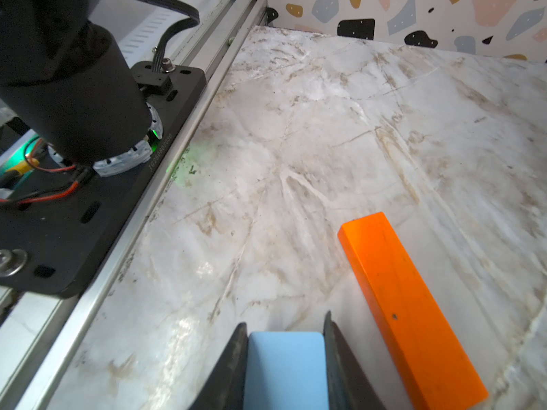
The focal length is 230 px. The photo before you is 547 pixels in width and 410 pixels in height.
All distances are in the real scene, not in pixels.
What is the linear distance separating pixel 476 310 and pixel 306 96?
20.0 cm

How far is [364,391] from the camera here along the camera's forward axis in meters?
0.06

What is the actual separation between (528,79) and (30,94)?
0.42 m

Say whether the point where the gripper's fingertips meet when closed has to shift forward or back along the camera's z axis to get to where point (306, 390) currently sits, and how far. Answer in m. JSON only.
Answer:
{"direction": "back", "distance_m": 0.019}

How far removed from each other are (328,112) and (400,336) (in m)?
0.17

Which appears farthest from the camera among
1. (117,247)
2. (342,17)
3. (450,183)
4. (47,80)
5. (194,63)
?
(342,17)

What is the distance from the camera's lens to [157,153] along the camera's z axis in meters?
0.17

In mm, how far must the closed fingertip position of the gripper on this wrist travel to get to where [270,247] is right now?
54

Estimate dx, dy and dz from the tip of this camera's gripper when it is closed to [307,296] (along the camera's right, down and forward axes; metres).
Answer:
(0.013, -0.003, 0.031)

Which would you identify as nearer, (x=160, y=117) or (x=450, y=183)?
(x=450, y=183)

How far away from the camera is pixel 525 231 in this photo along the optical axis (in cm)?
14.5

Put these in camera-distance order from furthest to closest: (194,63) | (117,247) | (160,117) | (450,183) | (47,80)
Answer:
(194,63) → (160,117) → (450,183) → (117,247) → (47,80)

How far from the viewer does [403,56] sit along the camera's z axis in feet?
0.86

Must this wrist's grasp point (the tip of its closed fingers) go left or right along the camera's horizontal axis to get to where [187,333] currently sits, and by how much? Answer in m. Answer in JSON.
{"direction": "left", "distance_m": 0.049}

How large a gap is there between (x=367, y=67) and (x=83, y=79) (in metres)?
0.25

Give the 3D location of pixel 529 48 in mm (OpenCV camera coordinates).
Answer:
(379, -216, 315)

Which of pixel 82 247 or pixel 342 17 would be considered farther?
pixel 342 17

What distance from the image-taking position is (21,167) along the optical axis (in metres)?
0.16

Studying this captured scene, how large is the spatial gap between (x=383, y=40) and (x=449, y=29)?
0.299 feet

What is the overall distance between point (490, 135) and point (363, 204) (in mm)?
147

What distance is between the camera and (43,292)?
0.12 metres

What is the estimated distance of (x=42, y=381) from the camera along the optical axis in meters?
0.11

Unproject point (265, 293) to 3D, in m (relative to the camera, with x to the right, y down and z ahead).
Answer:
(-0.004, 0.045, 0.128)

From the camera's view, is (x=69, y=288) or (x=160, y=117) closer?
(x=69, y=288)

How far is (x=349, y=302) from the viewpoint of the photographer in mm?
125

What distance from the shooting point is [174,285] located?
0.13m

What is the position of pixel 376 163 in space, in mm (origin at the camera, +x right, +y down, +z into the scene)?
(82, -30, 177)
